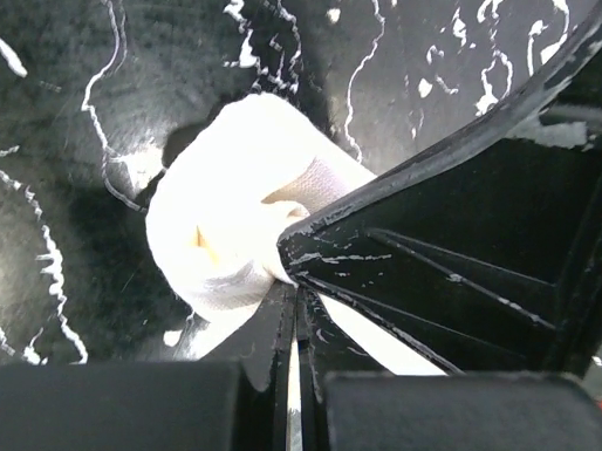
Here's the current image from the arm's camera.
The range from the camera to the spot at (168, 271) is 14.2cm.
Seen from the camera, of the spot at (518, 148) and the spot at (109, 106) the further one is the spot at (109, 106).
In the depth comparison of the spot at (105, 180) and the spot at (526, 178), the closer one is the spot at (526, 178).
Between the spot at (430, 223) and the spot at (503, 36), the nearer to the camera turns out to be the spot at (430, 223).
